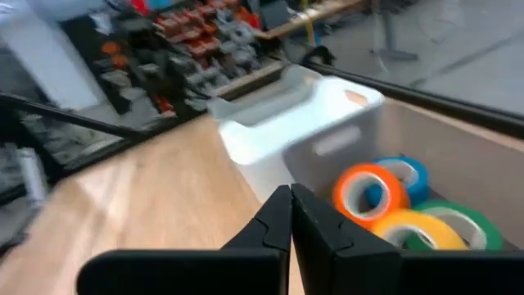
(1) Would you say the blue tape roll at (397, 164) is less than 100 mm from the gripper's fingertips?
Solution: no
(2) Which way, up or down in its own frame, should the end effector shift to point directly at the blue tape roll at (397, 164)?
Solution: down
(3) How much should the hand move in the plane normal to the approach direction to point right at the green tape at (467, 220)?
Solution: 148 mm to the right; 68 mm down
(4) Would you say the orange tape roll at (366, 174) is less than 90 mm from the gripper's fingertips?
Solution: no
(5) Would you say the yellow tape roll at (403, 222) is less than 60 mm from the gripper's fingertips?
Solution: no
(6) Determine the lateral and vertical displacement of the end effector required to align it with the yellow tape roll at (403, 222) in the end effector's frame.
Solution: 95 mm to the right; 66 mm down
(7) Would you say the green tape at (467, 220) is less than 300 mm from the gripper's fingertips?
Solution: yes
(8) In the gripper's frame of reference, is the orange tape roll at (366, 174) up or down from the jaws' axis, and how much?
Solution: 57 mm down
